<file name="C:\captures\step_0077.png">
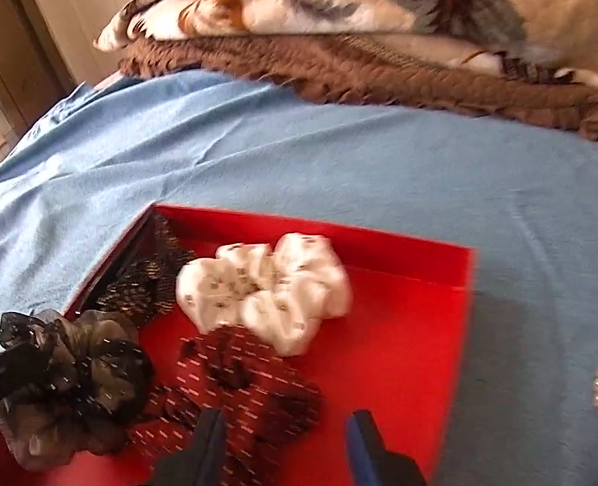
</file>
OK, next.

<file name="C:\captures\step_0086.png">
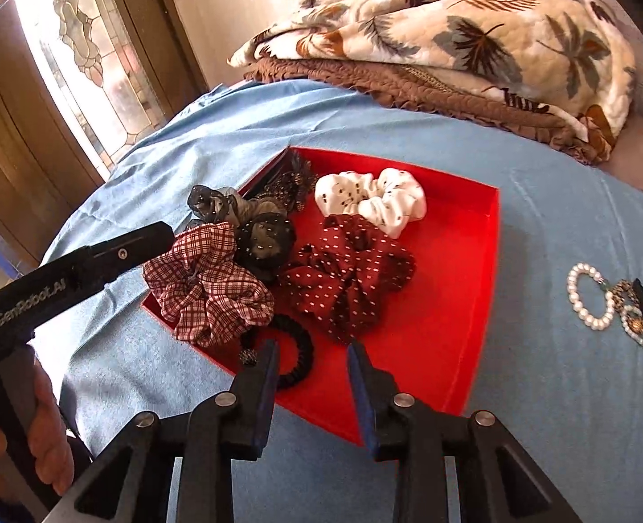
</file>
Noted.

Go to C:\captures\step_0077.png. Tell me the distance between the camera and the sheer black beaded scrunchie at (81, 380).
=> 17.7 cm
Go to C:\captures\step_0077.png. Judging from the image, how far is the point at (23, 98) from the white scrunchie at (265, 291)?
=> 108.9 cm
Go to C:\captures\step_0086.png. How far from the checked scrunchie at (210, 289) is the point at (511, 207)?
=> 29.7 cm
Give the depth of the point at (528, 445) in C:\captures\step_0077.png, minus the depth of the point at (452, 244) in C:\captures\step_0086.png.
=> -5.8 cm
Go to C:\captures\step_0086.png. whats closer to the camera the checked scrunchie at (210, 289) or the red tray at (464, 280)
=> the checked scrunchie
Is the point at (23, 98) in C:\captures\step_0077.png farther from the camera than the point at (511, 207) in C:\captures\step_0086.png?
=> yep
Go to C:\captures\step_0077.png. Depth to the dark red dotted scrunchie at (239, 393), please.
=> 17.6 cm
